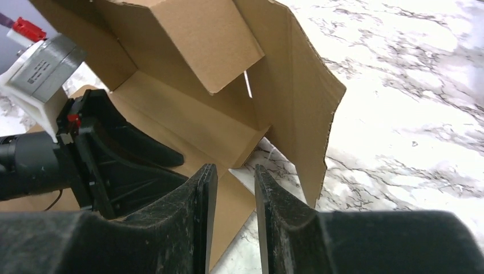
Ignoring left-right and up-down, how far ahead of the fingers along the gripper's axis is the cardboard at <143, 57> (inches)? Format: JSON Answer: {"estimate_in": 9.4}
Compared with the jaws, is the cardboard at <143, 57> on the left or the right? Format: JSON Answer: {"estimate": "left"}
